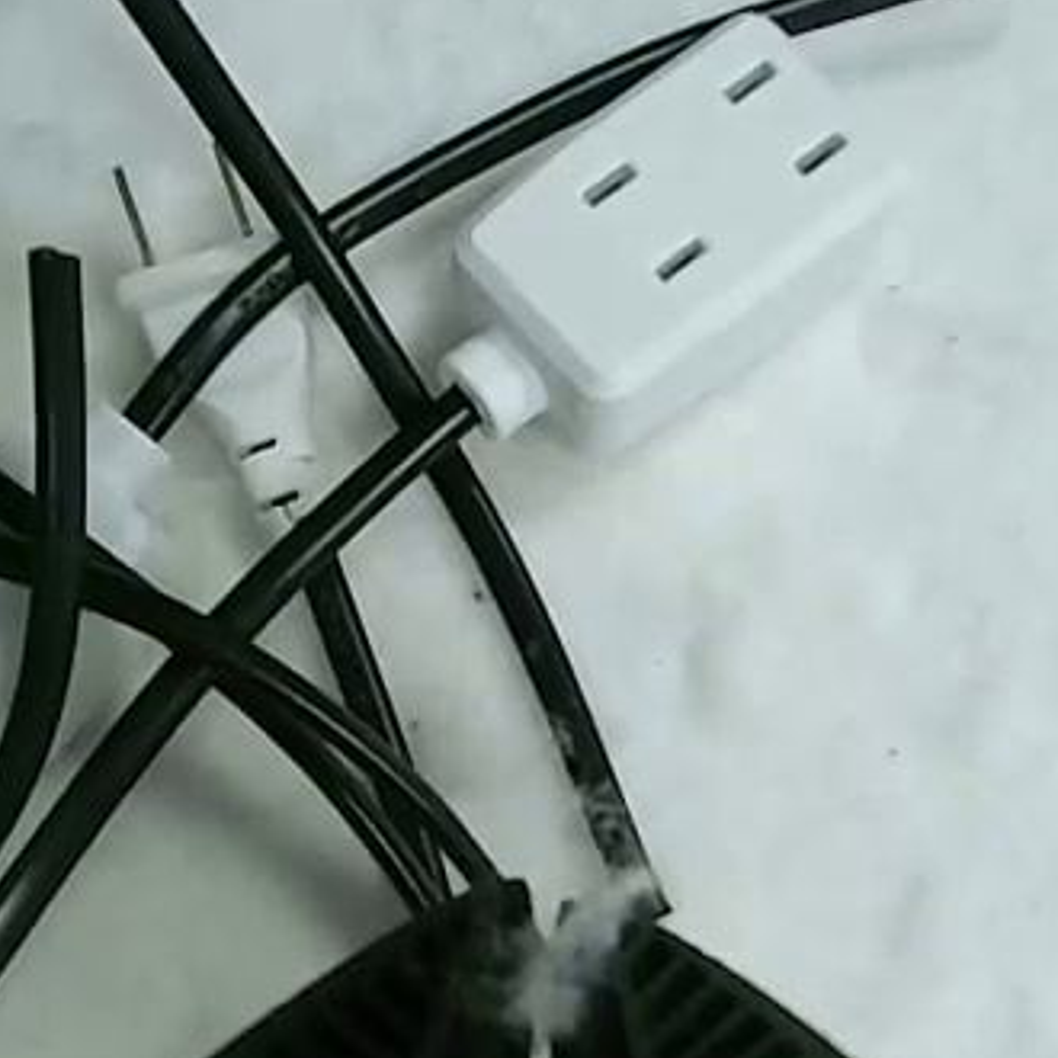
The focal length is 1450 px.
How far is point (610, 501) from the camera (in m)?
0.184
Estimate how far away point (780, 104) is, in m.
0.167
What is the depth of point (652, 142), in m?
0.166
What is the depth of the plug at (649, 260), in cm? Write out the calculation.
Real size ~ 5.4 cm
Edges: (475, 399), (844, 106)
Size in the image = sqrt((844 - 475)**2 + (399 - 106)**2) = 471 px
Distance = focal length * real size / size in the image = 1450 * 5.4 / 471 = 16.6 cm
